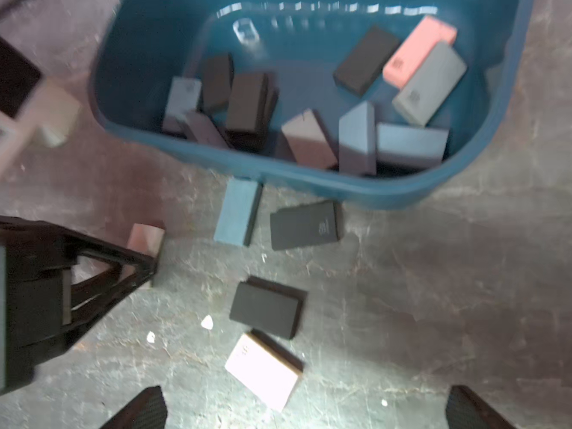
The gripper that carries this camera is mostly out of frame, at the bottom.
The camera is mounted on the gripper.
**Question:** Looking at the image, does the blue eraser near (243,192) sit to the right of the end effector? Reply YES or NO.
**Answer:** NO.

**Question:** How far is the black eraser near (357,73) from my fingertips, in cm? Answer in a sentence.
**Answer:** Right now, the black eraser near (357,73) is 19.5 cm from the gripper tips.

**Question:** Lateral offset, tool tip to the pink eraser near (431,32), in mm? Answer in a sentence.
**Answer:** Taken left-right from the claw, the pink eraser near (431,32) is located 82 mm right.

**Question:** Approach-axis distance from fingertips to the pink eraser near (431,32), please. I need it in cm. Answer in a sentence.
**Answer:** The forward offset of the pink eraser near (431,32) from the gripper's fingertips along the gripper's axis is 16.6 cm.

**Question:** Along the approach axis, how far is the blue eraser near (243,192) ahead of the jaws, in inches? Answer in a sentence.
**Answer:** In the gripper's forward direction, the gap from the tips to the blue eraser near (243,192) measures 5.4 in.

